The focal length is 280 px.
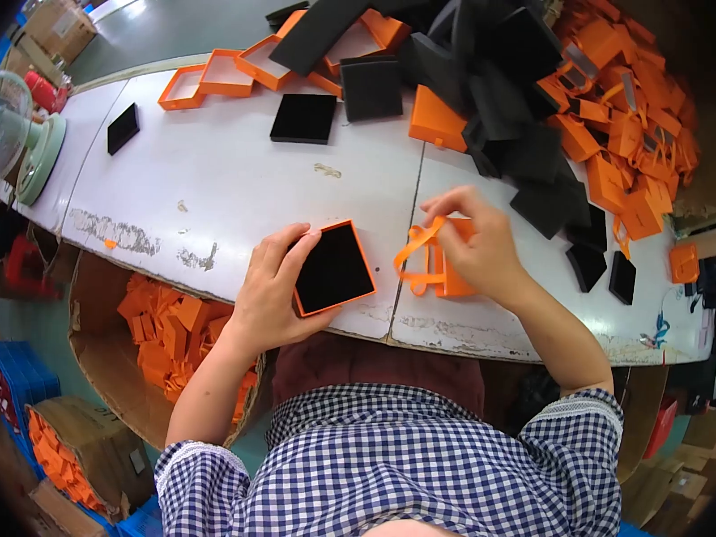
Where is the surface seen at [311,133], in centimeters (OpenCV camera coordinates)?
(-7.2, -20.5, 38.0)

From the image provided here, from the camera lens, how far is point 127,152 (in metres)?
0.34

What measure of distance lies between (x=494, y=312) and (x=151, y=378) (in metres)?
0.98

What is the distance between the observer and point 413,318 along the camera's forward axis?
333 mm

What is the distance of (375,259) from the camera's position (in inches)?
13.35

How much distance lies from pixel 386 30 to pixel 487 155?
0.824 ft

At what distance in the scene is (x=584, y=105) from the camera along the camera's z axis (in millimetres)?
297

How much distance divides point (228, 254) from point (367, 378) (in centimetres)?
25.5

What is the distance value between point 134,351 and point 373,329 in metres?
1.04

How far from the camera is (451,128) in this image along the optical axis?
1.103 ft

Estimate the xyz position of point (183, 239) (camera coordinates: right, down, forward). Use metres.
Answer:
(-0.245, -0.040, 0.329)

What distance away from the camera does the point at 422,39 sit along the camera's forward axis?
247 mm

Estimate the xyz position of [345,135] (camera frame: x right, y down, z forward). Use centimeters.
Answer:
(-1.8, -18.8, 35.8)

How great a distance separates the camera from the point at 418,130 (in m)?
0.34

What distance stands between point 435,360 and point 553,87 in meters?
0.54

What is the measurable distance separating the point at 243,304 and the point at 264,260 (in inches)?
2.17

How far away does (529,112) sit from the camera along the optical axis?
28.0 centimetres

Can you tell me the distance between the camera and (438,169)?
0.36 meters
